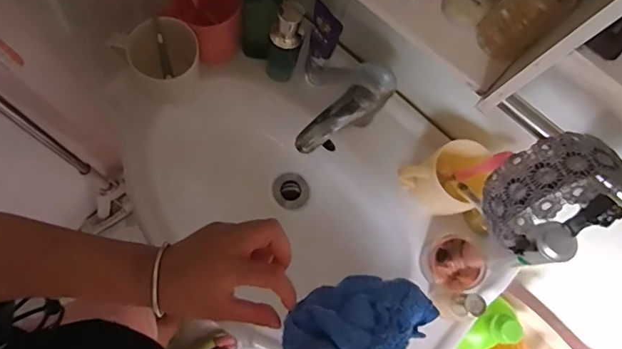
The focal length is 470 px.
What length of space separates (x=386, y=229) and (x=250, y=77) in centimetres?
30.3

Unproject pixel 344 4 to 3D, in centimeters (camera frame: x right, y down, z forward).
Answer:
(4.4, -23.0, 62.8)

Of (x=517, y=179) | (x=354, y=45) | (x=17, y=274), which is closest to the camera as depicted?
(x=17, y=274)

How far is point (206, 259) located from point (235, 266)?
25mm

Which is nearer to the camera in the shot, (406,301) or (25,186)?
(406,301)

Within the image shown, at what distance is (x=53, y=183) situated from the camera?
106.5 cm

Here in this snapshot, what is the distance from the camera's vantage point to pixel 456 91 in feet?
2.106

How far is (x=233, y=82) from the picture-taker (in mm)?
687

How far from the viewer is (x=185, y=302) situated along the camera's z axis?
1.273ft

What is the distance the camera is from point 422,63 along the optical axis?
25.72 inches

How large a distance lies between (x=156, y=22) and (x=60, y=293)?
34.7 centimetres

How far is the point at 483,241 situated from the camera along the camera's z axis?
26.05 inches

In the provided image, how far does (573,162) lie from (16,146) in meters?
1.006

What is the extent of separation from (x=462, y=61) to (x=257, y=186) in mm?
407

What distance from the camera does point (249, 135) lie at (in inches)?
28.96

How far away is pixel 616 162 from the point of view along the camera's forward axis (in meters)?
0.416

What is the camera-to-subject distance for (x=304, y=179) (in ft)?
2.564

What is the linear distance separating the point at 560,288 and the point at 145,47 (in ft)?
2.926

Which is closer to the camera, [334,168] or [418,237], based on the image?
[418,237]

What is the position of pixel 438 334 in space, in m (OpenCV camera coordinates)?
(0.162, 0.206, 0.656)

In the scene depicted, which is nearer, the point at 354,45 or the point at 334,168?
the point at 354,45

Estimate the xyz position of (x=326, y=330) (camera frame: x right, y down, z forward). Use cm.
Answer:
(1.0, 12.4, 39.2)

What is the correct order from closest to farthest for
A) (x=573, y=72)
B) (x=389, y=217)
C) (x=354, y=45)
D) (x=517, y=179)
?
(x=517, y=179) → (x=573, y=72) → (x=354, y=45) → (x=389, y=217)
